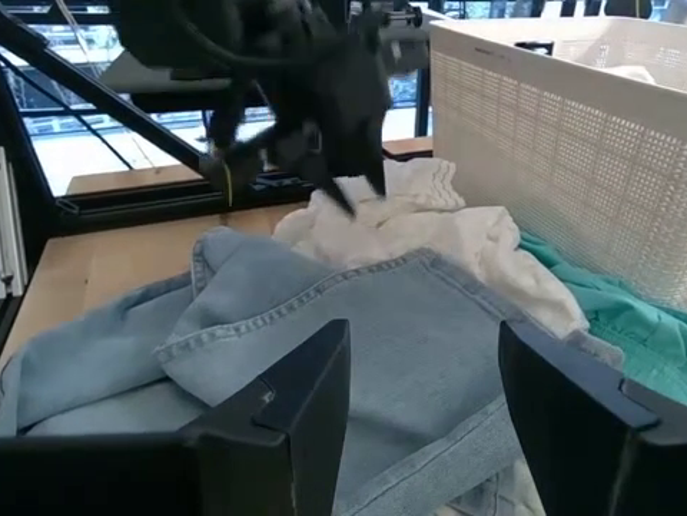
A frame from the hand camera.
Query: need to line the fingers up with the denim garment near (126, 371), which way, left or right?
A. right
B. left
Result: B
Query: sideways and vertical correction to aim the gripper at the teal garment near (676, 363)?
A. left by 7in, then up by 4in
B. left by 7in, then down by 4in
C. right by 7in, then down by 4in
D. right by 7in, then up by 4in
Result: C
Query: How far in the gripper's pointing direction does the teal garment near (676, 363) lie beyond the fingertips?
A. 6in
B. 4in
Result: A
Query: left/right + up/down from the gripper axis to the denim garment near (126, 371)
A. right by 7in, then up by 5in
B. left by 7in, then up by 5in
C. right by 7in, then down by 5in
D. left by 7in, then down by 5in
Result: D
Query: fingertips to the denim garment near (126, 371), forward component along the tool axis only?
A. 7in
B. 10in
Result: A
